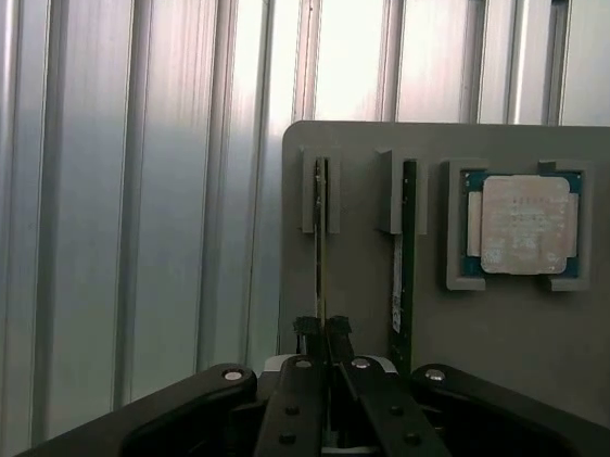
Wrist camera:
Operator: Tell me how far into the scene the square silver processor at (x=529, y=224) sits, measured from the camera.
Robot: 0.185 m
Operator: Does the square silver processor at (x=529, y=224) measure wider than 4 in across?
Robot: no
